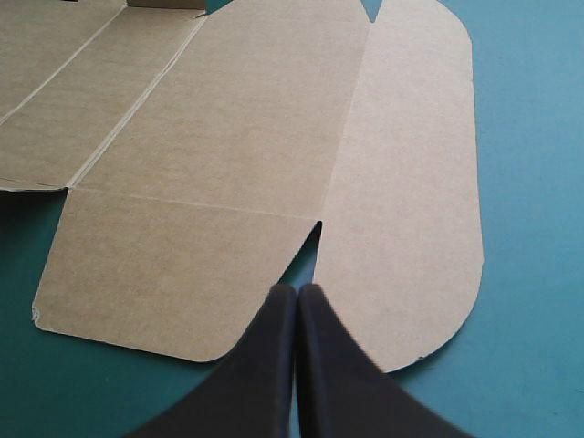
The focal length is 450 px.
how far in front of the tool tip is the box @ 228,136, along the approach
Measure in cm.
roughly 24.9 cm
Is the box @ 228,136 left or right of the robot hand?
left
